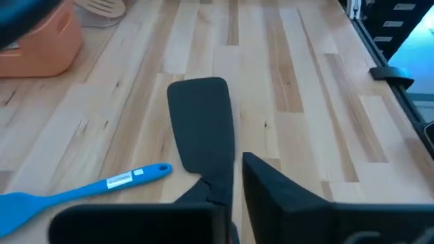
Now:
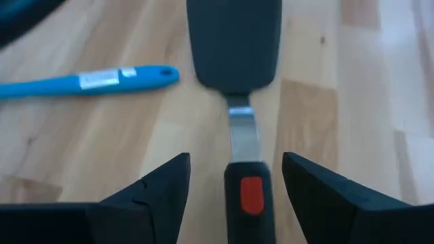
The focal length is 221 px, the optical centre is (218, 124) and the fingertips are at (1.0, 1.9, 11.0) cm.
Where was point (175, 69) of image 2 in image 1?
[168, 164]
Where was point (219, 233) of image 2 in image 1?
out of view
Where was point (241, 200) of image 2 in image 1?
out of view
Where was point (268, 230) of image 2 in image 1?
out of view
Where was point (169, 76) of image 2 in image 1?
[165, 170]
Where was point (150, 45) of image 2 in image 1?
[150, 149]
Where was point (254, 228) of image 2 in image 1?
out of view
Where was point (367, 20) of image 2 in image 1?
[294, 107]
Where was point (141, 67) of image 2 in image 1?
[146, 167]
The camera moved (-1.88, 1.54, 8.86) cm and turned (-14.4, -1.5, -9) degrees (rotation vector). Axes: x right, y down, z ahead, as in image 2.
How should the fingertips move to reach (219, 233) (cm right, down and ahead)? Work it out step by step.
Same point in image 1: out of view, so can't triangulate
Estimated depth ≈ 13.4 cm
Right of the camera = (x - centre x) × depth / focal length = (219 - 218) × 13.4 / 221 = 0.1 cm
Down from the camera = (y - centre y) × depth / focal length = (233 - 124) × 13.4 / 221 = 6.6 cm
Offset = (right, down, depth) - fingertips = (0.1, 6.6, 13.4) - (1.0, 1.9, 11.0) = (-0.9, 4.7, 2.4) cm
Between the fingers? no
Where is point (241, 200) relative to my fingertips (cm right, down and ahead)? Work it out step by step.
Same point in image 1: out of view, so can't triangulate
Estimated depth ≈ 11.5 cm
Right of the camera = (x - centre x) × depth / focal length = (241 - 218) × 11.5 / 221 = 1.2 cm
Down from the camera = (y - centre y) × depth / focal length = (200 - 124) × 11.5 / 221 = 4.0 cm
Offset = (right, down, depth) - fingertips = (1.2, 4.0, 11.5) - (1.0, 1.9, 11.0) = (0.2, 2.1, 0.5) cm
Between the fingers? no
